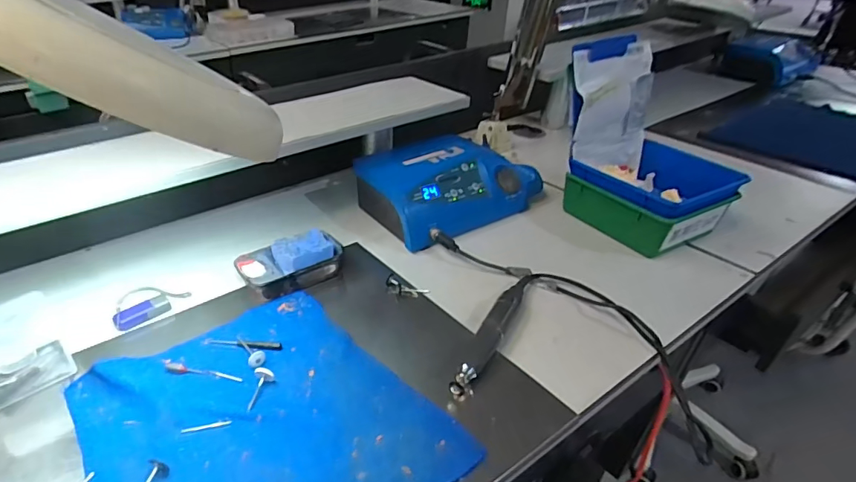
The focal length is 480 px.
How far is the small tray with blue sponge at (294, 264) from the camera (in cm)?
61.7
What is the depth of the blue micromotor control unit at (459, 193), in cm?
75.6
